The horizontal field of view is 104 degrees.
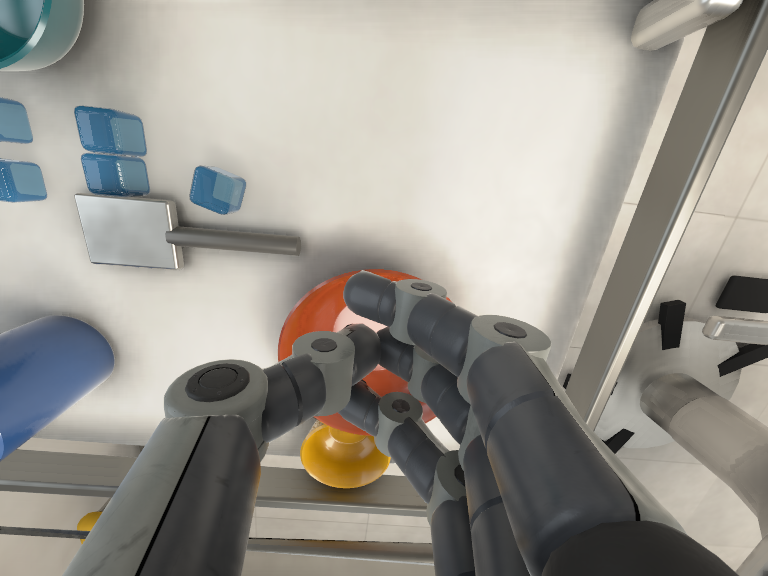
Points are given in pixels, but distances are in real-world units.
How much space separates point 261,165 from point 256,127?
2.6 cm

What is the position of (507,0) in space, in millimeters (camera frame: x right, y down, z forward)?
(81, -189, 199)

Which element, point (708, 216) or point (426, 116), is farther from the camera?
point (708, 216)

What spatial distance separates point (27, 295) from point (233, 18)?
288mm

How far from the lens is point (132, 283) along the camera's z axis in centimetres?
26.1

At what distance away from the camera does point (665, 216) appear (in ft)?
0.669

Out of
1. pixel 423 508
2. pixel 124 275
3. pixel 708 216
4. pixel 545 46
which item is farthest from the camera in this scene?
pixel 708 216

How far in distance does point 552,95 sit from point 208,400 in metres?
0.276

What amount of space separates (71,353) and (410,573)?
2137 millimetres

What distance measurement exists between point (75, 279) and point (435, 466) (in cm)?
32.7

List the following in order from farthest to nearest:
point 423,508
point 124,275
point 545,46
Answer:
point 423,508 → point 124,275 → point 545,46

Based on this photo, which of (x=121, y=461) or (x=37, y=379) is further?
(x=121, y=461)

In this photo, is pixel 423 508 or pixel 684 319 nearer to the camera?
pixel 423 508

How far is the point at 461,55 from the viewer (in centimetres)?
20.9

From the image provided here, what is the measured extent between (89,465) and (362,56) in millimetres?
434

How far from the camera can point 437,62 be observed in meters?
0.210

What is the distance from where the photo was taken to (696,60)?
0.194 m

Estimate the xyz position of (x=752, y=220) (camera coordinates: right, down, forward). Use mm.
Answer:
(1371, -251, 1124)

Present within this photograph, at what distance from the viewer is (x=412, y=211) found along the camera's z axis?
24.4 cm

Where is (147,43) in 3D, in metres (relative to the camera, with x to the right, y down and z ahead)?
(-0.159, -0.165, 0.204)

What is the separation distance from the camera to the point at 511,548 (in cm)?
6.4

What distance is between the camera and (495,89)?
8.51 inches

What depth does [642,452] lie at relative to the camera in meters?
1.515
